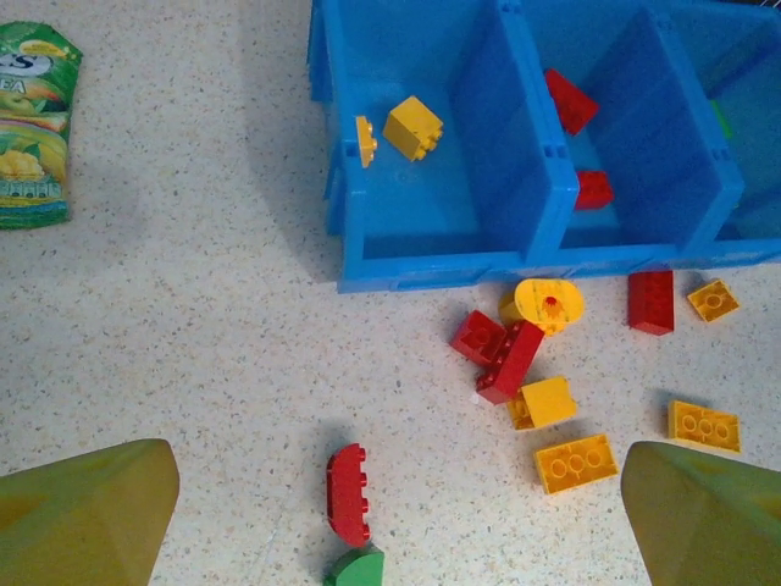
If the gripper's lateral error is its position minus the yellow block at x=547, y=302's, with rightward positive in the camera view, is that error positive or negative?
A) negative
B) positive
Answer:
A) negative
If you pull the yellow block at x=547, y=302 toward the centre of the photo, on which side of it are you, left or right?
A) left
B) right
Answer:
A) left
